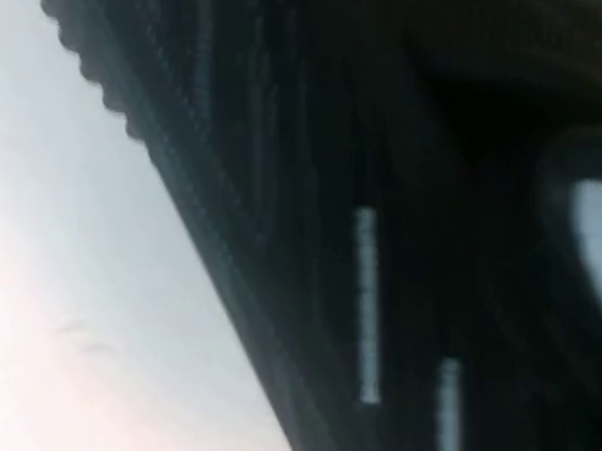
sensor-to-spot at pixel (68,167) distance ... 14.6 in
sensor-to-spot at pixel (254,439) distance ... 13.8 in
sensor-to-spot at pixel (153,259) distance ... 14.3 in
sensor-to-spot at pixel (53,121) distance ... 14.8 in
